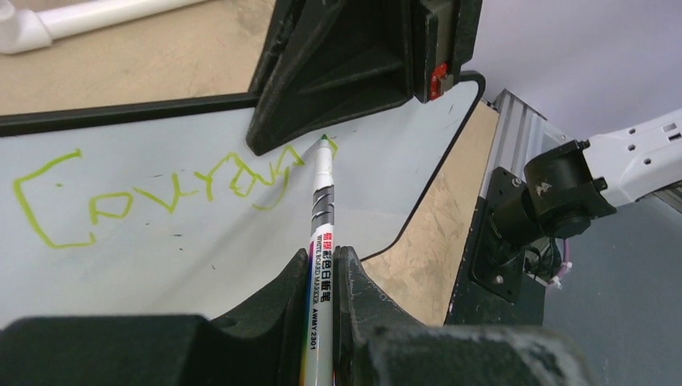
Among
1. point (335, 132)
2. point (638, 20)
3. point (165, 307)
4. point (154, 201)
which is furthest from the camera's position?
point (638, 20)

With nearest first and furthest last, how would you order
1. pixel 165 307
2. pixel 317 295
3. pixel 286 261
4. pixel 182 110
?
pixel 317 295 → pixel 182 110 → pixel 165 307 → pixel 286 261

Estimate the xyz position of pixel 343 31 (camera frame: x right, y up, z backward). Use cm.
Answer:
(-0.1, 6.5, -13.6)

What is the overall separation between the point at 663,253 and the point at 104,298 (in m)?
0.787

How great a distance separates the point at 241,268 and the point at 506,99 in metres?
0.581

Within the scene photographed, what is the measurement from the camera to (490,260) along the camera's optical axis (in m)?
0.434

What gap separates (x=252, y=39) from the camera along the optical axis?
0.470 metres

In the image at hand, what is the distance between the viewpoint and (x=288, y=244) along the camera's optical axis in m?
0.252

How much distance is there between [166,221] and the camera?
6.75 inches

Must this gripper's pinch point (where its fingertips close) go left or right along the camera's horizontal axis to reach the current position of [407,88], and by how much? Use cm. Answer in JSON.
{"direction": "right", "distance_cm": 3.6}

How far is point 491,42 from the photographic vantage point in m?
0.581

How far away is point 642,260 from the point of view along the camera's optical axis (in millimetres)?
557

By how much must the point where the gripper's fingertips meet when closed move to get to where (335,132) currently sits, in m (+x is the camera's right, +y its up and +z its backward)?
(0.002, 0.060, -0.043)

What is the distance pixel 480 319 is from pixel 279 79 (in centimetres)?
36.7

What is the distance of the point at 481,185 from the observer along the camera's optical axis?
50.7cm

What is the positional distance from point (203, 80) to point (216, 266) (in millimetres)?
274

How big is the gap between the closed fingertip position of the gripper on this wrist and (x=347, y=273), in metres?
0.042

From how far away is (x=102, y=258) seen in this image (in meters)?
0.168

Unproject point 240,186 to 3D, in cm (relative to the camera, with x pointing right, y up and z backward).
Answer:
(-5.5, 0.5, -18.1)

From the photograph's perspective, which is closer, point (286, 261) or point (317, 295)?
point (317, 295)

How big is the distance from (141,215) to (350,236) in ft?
0.557

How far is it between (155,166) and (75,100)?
0.945ft

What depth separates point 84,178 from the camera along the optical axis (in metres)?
0.132

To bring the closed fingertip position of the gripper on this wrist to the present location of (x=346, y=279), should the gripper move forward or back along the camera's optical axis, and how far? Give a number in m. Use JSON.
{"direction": "back", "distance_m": 0.046}

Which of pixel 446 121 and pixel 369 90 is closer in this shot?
pixel 369 90

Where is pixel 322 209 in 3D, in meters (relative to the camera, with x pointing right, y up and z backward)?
(-0.010, -0.006, -0.147)

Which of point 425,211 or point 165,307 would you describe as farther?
point 425,211
